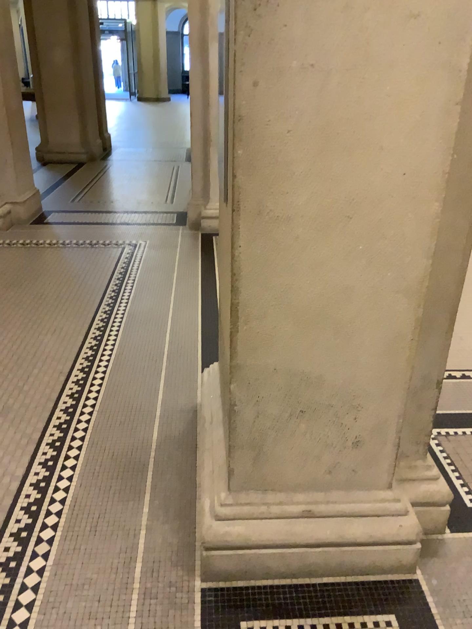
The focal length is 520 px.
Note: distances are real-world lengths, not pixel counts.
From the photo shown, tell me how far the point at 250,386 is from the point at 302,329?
0.23 metres

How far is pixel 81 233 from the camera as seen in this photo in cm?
491

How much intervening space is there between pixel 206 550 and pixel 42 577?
548mm

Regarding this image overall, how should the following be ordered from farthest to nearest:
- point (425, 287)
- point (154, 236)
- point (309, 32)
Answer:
point (154, 236) > point (425, 287) > point (309, 32)

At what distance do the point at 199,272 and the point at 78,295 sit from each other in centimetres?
95

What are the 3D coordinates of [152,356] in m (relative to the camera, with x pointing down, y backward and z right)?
(0.28, -3.02, -0.48)

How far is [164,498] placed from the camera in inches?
80.6

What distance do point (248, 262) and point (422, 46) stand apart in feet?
2.10

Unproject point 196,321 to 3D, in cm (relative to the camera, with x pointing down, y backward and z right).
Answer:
(9, -342, -25)

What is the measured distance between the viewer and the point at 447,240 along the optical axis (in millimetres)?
1481

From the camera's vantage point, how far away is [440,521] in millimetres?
1899

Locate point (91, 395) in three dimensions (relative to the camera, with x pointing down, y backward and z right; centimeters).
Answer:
(45, -266, -73)

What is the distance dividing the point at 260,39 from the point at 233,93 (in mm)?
126

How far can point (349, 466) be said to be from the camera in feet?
5.54

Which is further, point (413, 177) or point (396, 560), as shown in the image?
point (396, 560)

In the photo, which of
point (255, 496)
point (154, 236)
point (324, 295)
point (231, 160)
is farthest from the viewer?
point (154, 236)

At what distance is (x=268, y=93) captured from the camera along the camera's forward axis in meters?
1.20

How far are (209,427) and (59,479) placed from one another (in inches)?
25.7

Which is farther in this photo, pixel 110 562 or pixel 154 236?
pixel 154 236

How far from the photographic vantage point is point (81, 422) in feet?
8.08

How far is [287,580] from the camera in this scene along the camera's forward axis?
1.72m

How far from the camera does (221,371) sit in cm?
153

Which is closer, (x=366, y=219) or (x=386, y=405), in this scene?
(x=366, y=219)
